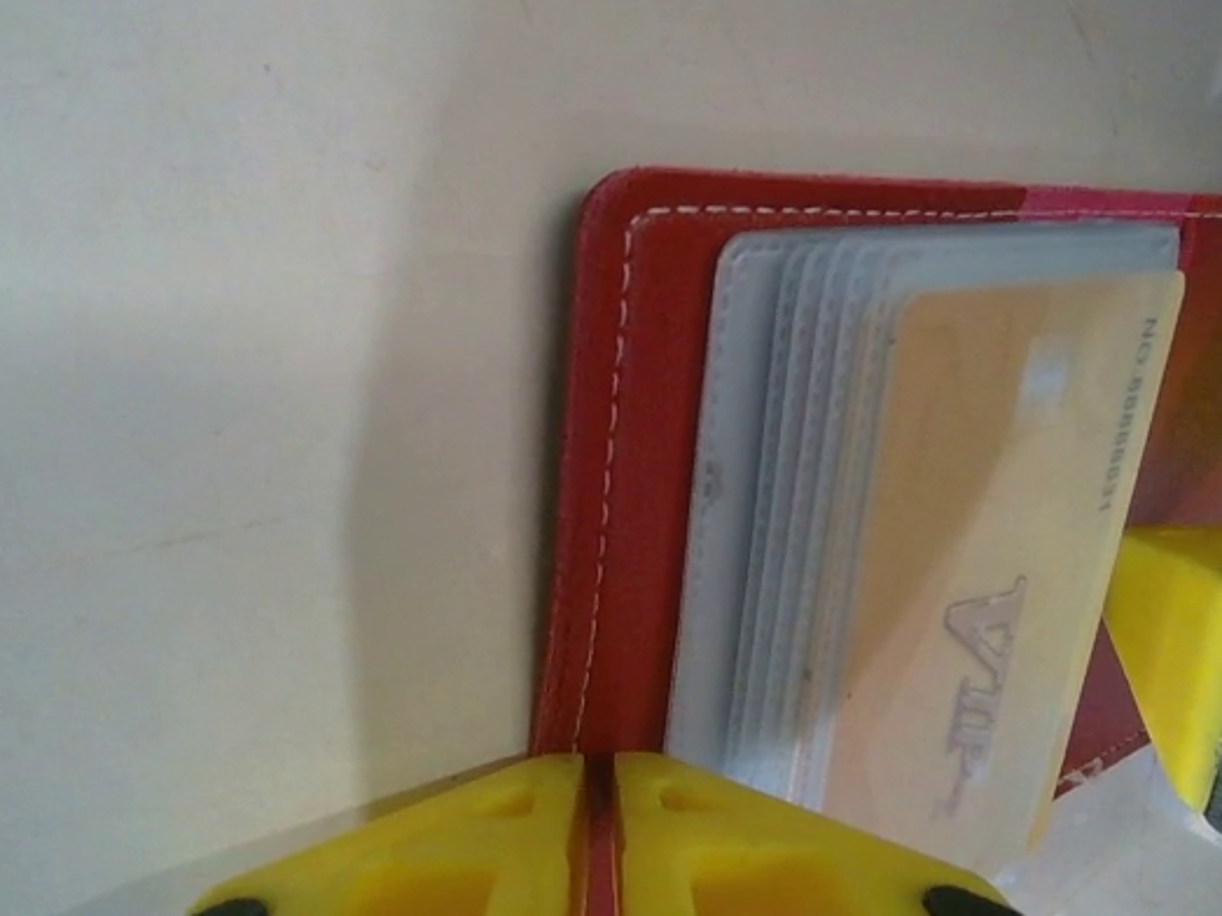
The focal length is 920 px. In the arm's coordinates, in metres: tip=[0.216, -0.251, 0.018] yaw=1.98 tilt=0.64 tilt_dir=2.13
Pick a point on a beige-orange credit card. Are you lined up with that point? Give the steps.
Beige-orange credit card: at (984, 573)
Spot straight below the gripper: (576, 782)
Error right in the image ≈ 0.046 m
Error up in the image ≈ 0.015 m
Image right, in the arm's axes = (cos(yaw), sin(yaw)) = (cos(1.98), sin(1.98)) = (-0.398, 0.917)
Image up, in the arm's axes = (-sin(yaw), cos(yaw)) = (-0.917, -0.398)
Move = error right · image right + error up · image up = 0.046 · (-0.398, 0.917) + 0.015 · (-0.917, -0.398) = (-0.032, 0.036) m
Target = tip + move = (0.216, -0.251) + (-0.032, 0.036) = (0.184, -0.215) m
Length of the move = √((-0.032)² + 0.036²) = 0.048 m
Lined up (within 0.02 m)? 0.048 ≥ 0.02, so no
